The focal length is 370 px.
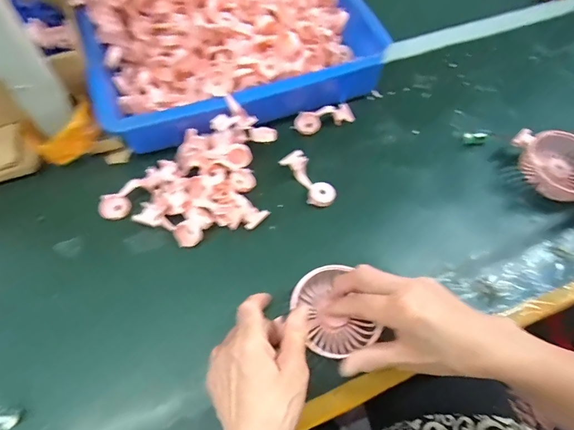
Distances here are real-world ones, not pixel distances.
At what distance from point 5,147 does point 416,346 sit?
1.647ft

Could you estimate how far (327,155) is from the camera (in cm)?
55.7

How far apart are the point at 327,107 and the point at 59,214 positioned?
15.22 inches

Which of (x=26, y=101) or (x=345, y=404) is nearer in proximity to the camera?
(x=345, y=404)

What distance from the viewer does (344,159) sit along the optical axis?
0.542 metres

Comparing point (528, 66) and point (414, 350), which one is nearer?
point (414, 350)

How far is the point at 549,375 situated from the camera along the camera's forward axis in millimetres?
303

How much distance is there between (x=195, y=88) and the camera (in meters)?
0.458

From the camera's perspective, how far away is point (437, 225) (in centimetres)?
51.8

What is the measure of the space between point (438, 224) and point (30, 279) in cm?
57.3

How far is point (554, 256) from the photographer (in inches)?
16.72

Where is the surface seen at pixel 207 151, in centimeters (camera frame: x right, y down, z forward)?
(-9.2, -7.4, 42.6)

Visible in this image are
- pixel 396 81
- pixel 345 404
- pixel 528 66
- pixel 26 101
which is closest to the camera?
pixel 345 404

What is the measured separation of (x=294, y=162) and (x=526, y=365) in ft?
0.989

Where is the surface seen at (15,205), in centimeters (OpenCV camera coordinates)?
(-34.5, -1.2, 46.8)

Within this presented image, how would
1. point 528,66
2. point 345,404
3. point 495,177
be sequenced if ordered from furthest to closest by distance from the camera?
point 528,66
point 495,177
point 345,404

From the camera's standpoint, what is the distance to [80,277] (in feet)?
1.760

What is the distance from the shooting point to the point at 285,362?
0.997 feet

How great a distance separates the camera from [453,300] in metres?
0.328

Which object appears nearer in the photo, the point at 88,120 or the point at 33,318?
the point at 88,120

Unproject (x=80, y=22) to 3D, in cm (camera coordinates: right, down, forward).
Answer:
(-27.5, -25.7, 49.0)

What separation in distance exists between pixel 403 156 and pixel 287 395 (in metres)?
0.328

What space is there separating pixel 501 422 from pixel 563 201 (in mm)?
275
